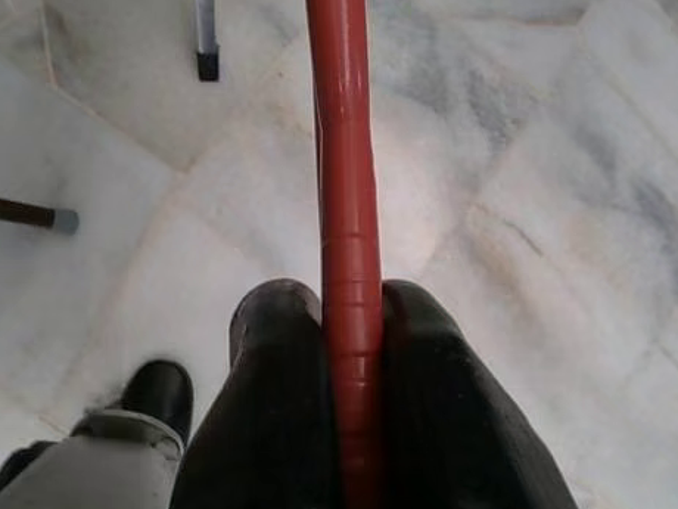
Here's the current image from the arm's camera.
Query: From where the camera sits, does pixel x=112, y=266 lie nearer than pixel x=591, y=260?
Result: yes
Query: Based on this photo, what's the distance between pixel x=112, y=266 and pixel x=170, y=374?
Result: 5.0 inches
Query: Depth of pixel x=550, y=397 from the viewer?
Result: 27.0 inches
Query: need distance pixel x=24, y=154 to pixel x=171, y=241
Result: 6.9 inches
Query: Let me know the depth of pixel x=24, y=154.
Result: 23.9 inches
